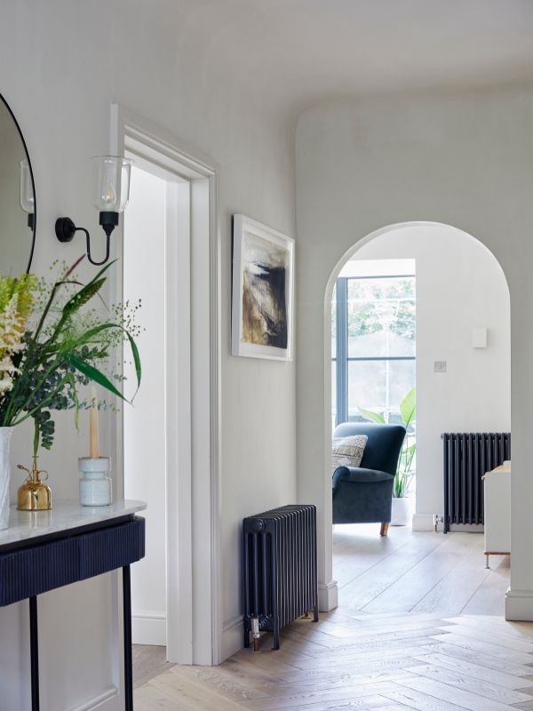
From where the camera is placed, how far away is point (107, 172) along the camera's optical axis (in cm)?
281

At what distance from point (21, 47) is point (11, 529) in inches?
56.7

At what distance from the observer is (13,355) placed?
7.68 ft

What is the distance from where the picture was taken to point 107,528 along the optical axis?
2424 mm

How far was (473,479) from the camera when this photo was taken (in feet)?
25.8

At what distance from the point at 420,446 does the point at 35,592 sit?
20.7ft

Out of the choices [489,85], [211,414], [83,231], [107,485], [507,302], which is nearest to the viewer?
[107,485]

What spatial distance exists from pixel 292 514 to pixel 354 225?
5.43 ft

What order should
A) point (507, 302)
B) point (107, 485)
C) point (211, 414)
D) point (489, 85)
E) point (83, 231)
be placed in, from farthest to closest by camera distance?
1. point (507, 302)
2. point (489, 85)
3. point (211, 414)
4. point (83, 231)
5. point (107, 485)

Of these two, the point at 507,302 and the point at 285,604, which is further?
the point at 507,302

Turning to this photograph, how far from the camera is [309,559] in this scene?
477cm

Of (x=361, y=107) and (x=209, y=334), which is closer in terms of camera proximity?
(x=209, y=334)

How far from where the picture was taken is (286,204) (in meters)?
5.10

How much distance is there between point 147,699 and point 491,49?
323 centimetres

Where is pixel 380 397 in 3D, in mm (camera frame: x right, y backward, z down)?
(1113, -9094, 411)

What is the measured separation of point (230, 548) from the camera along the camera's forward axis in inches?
168

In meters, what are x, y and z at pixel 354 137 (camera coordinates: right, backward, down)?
(0.48, -5.17, -1.21)

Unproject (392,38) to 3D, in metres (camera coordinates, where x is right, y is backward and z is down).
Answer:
(0.57, -4.23, -1.43)

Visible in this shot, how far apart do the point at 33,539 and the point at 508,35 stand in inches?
125

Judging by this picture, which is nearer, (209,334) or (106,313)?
(106,313)

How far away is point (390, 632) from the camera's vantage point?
4.56m

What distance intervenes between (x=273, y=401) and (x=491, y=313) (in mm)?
3780

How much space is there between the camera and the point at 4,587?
2031 millimetres
